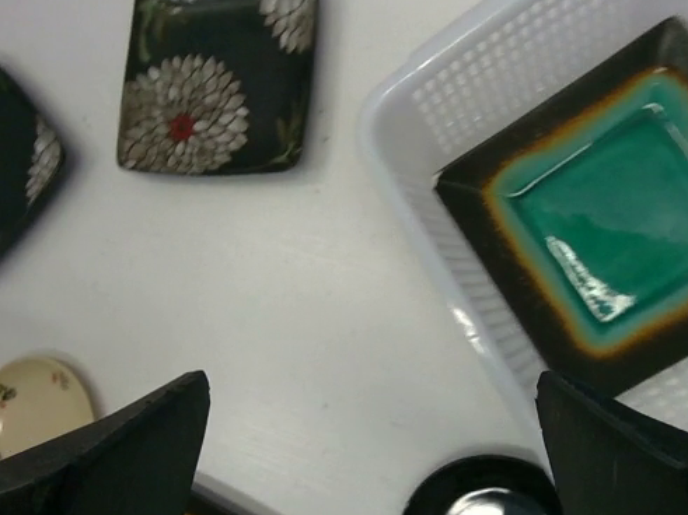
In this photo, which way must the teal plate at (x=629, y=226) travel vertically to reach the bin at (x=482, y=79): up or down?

Up

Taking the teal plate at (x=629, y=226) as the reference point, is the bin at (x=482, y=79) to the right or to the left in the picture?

Left

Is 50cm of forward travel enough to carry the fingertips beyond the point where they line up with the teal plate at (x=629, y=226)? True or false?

True

